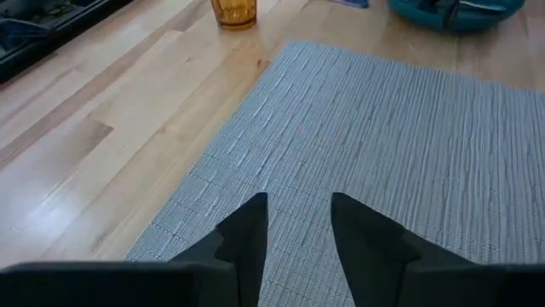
Operator: How far back from the lens is the point at (212, 134)? A rough figure will do. Use a full sentence.
Robot: The point at (212, 134) appears at a camera distance of 303 mm.
Operator: How far back from the lens is the point at (349, 60)? A rough figure will do. Use a full sentence.
Robot: The point at (349, 60) appears at a camera distance of 372 mm.
Operator: How far back from the lens is the point at (447, 214)? A rough figure will do. Use a full sentence.
Robot: The point at (447, 214) appears at a camera distance of 237 mm.
Operator: How far back from the lens is the point at (246, 274)? A rough figure will do. Use a full sentence.
Robot: The point at (246, 274) appears at a camera distance of 66 mm.
Operator: How far back from the lens is the point at (391, 171)? A rough figure will do. Use a full sentence.
Robot: The point at (391, 171) appears at a camera distance of 265 mm.
Operator: How far back from the lens is the point at (37, 187)? A rough figure will do. Use a full sentence.
Robot: The point at (37, 187) appears at a camera distance of 264 mm.
